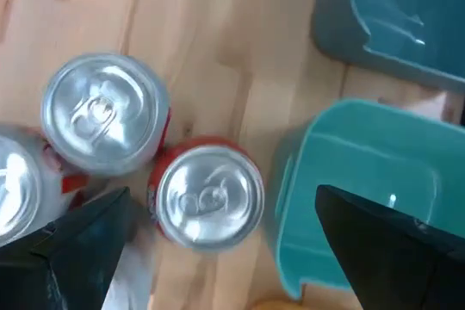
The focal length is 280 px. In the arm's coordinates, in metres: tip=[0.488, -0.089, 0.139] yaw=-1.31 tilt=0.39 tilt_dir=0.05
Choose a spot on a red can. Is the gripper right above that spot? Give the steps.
Red can: at (207, 192)
Spot straight below the gripper: (219, 192)
Gap right in the picture ≈ -0.006 m
Gap up in the picture ≈ 0.000 m
Picture right, in the arm's axes = (cos(yaw), sin(yaw)) = (cos(-1.31), sin(-1.31)) = (0.258, -0.966)
Picture up, in the arm's axes = (-sin(yaw), cos(yaw)) = (0.966, 0.258)
Move = gap right × picture right + gap up × picture up = -0.006 × (0.258, -0.966) + 0.000 × (0.966, 0.258) = (-0.002, 0.006) m
Target = tip + move = (0.488, -0.089) + (-0.002, 0.006) = (0.486, -0.083) m
Distance to move = √((-0.002)² + 0.006²) = 0.006 m
Lined up (within 0.02 m)? 0.006 < 0.02, so yes
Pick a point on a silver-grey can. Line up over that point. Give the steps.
Silver-grey can: at (105, 104)
Spot straight below the gripper: (219, 192)
Gap right in the picture ≈ -0.055 m
Gap up in the picture ≈ 0.042 m
Picture right, in the arm's axes = (cos(yaw), sin(yaw)) = (cos(-1.31), sin(-1.31)) = (0.258, -0.966)
Picture up, in the arm's axes = (-sin(yaw), cos(yaw)) = (0.966, 0.258)
Move = gap right × picture right + gap up × picture up = -0.055 × (0.258, -0.966) + 0.042 × (0.966, 0.258) = (0.026, 0.064) m
Target = tip + move = (0.488, -0.089) + (0.026, 0.064) = (0.514, -0.025) m
Distance to move = √(0.026² + 0.064²) = 0.069 m
Lined up before the move (within 0.02 m)? 0.069 ≥ 0.02, so no
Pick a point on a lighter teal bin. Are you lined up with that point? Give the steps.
Lighter teal bin: at (398, 158)
Spot straight below the gripper: (219, 192)
Gap right in the picture ≈ 0.197 m
Gap up in the picture ≈ 0.020 m
Picture right, in the arm's axes = (cos(yaw), sin(yaw)) = (cos(-1.31), sin(-1.31)) = (0.258, -0.966)
Picture up, in the arm's axes = (-sin(yaw), cos(yaw)) = (0.966, 0.258)
Move = gap right × picture right + gap up × picture up = 0.197 × (0.258, -0.966) + 0.020 × (0.966, 0.258) = (0.070, -0.185) m
Target = tip + move = (0.488, -0.089) + (0.070, -0.185) = (0.558, -0.274) m
Distance to move = √(0.070² + (-0.185)²) = 0.198 m
Lined up (within 0.02 m)? 0.198 ≥ 0.02, so no
